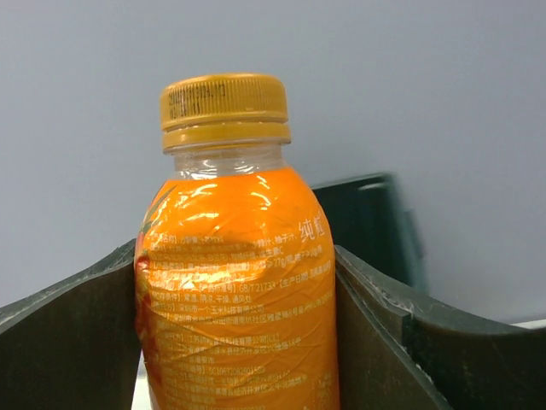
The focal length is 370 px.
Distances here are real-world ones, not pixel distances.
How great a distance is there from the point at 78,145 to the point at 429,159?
0.543 meters

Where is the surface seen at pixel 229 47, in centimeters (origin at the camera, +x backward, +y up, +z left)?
(-50.7, 21.8, 6.1)

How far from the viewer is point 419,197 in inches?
22.60

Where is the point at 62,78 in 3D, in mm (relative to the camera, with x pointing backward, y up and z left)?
(-536, 193, 320)

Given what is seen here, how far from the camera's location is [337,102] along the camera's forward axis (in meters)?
0.525

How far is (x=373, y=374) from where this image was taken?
0.302 feet

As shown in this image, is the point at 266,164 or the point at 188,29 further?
the point at 188,29

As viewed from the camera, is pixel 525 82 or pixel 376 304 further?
pixel 525 82

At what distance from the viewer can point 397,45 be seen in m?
0.489

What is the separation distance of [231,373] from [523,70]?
55.6 cm

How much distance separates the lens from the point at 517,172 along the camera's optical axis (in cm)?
54.5

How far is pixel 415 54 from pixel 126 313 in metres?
0.501

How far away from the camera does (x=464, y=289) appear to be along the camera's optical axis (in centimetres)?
64.2

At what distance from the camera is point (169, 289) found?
0.302 ft

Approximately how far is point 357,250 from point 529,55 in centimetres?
33.6

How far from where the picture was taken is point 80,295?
0.089 m

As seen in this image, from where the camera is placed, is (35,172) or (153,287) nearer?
(153,287)

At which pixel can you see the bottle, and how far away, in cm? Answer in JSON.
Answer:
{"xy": [239, 283], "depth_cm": 8.8}
